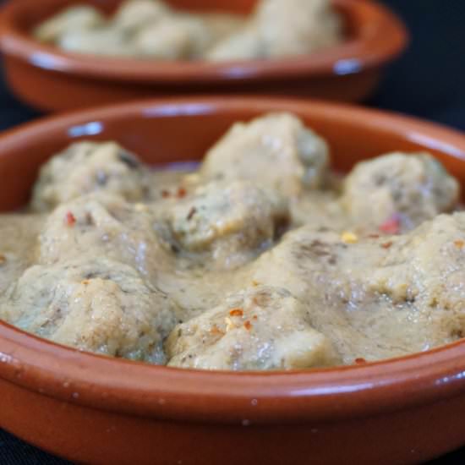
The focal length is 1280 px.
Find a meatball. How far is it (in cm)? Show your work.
Location: (251, 336)
Edges: (166, 341), (322, 334)
Size in pixels = √((322 − 166)² + (341 − 334)²) = 156 px
True size ≈ 3.8 cm
Depth = focal length × true size / size in pixels = 1280 × 3.8 / 156 = 31.2 cm
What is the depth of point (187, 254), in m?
0.376
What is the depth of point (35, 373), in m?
0.293
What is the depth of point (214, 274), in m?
0.367
